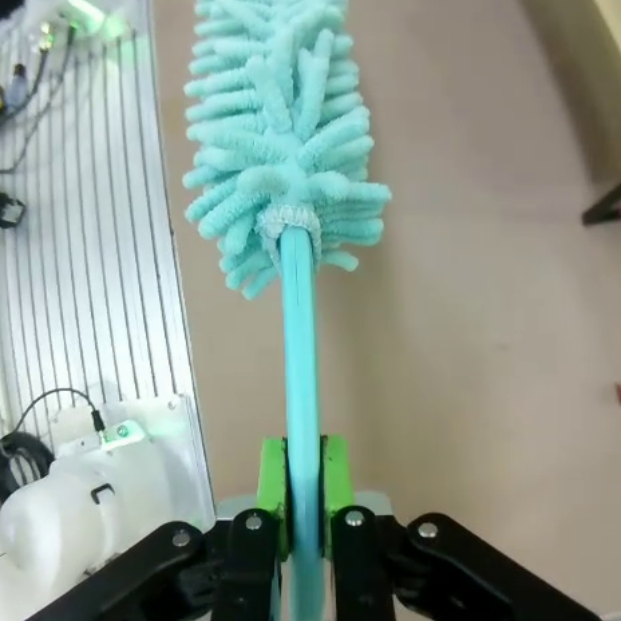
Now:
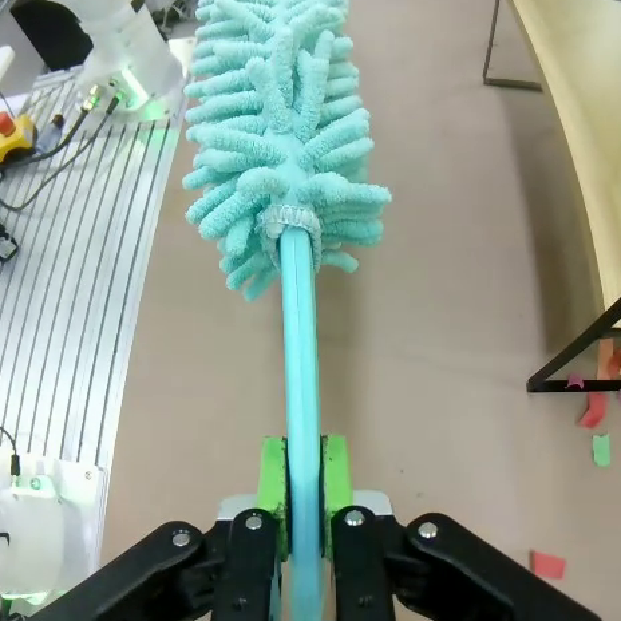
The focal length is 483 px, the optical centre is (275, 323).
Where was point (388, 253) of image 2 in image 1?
[413, 109]
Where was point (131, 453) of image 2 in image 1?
[213, 376]
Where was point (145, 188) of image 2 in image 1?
[132, 102]
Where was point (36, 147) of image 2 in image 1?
[7, 104]
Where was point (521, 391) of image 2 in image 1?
[576, 225]
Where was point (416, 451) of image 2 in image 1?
[491, 304]
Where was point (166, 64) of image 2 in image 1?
out of view
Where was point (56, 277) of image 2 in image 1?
[74, 222]
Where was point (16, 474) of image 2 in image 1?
[101, 429]
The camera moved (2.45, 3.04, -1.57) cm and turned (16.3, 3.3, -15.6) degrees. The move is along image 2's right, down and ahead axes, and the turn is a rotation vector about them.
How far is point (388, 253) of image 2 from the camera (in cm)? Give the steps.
In image 1: (413, 109)
Lens distortion: too large to triangulate
Depth ~ 47.3 cm
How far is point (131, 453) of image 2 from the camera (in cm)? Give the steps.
In image 1: (213, 376)
Lens distortion: too large to triangulate
Depth ~ 44.8 cm
